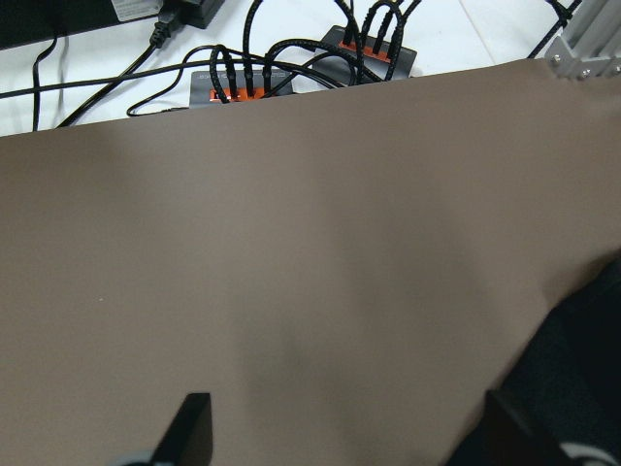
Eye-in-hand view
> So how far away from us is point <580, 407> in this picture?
23 cm
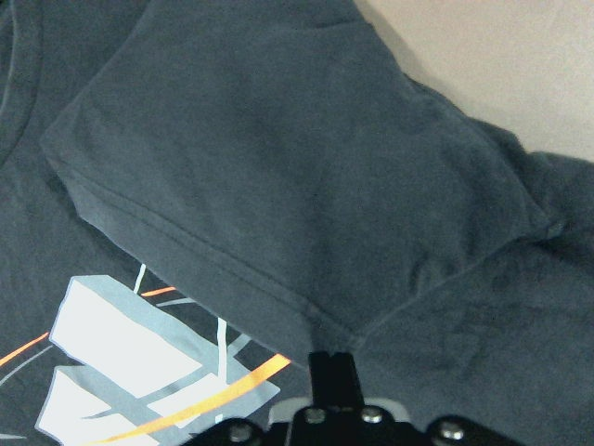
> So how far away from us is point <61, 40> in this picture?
26 cm
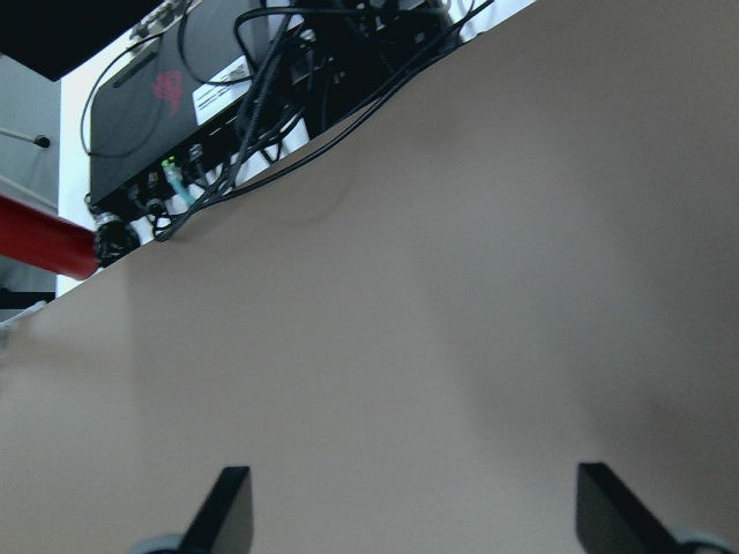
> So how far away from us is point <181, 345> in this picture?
44 cm
